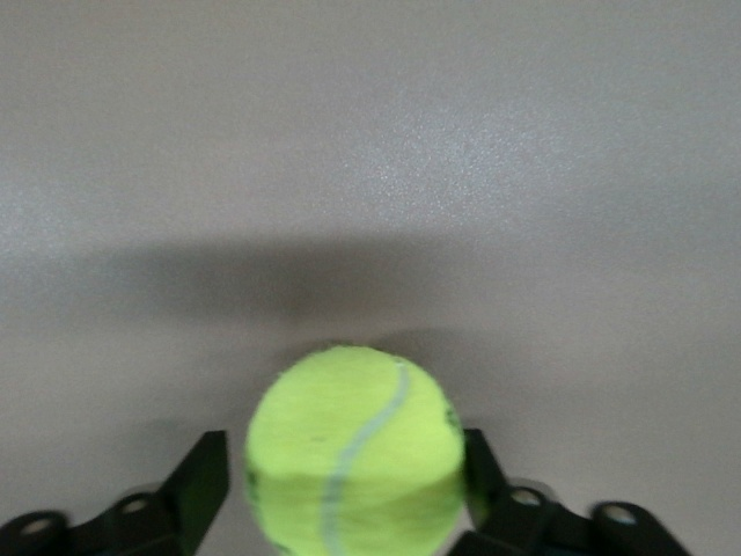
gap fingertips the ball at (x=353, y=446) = 5.4 cm
